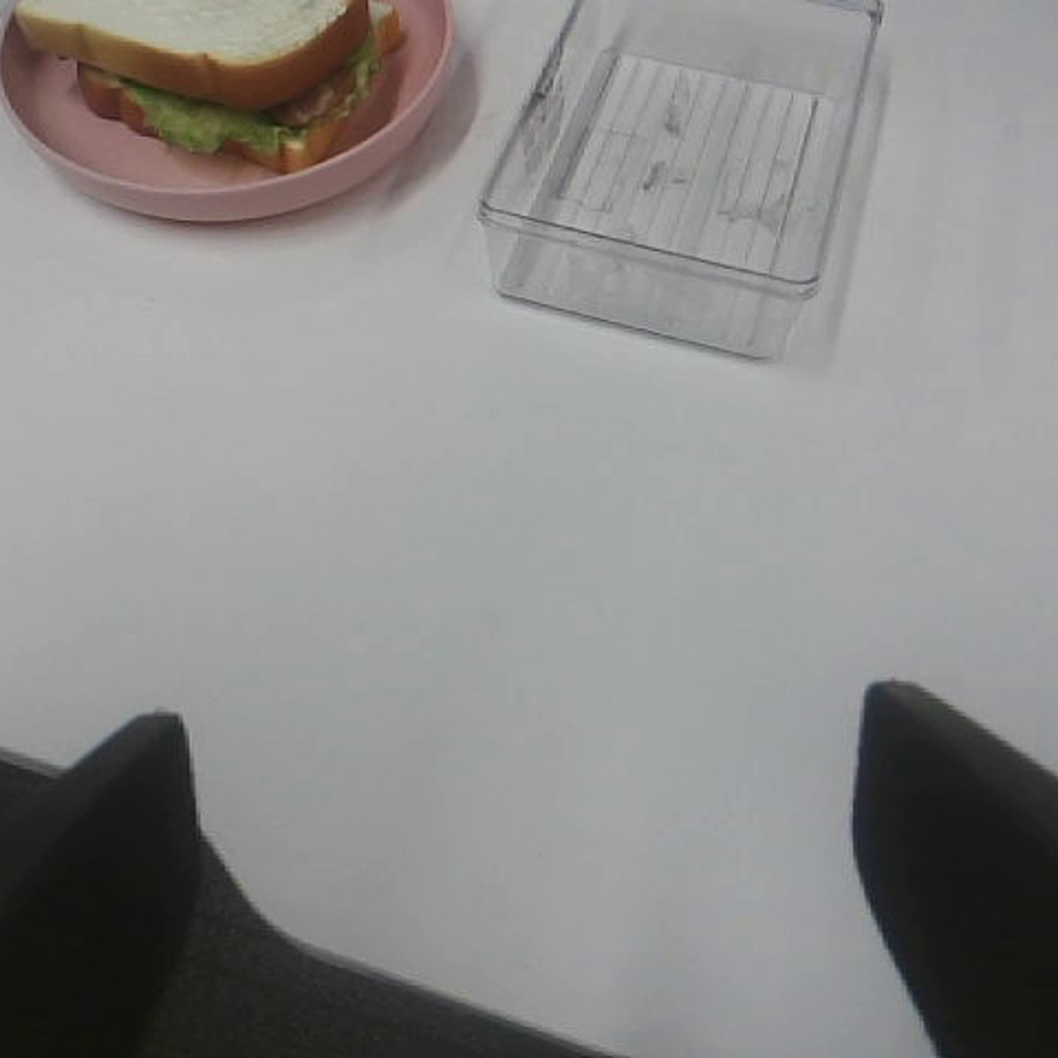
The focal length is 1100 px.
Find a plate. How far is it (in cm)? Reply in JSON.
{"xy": [122, 166], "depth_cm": 48.9}
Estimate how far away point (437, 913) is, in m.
0.328
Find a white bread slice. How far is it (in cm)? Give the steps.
Location: (234, 54)
Edge pixels: (56, 55), (351, 55)
Apparent size = 351 − 56 = 295 px
True size ≈ 13.0 cm
Distance from the camera = focal length × true size / apparent size = 1100 × 13.0 / 295 = 48.5 cm
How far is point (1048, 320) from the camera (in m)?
0.457
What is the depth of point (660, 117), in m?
0.522
